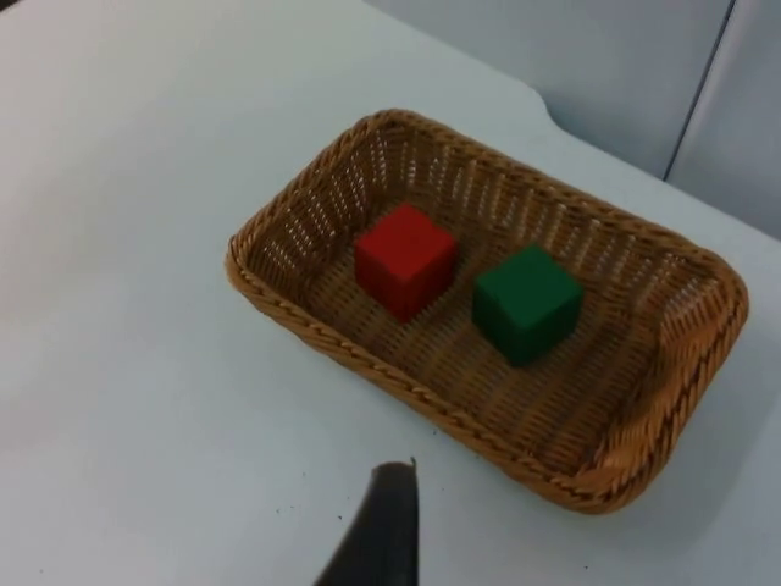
Would the red cube at x=405, y=256 have to move rightward in the image to sit directly above or below the green cube at x=527, y=302?
Answer: yes
Suppose you stand behind the camera facing the same way. Which shoulder, left or right, is the green cube at x=527, y=302 closer to?
Answer: right
Would the claim that the green cube at x=527, y=302 is smaller than the brown wicker basket at x=583, y=424 be incorrect for the real objects?
Answer: no
In a largest-first ranking, would it be wrong to place the green cube at x=527, y=302 behind the brown wicker basket at x=583, y=424?
Answer: no
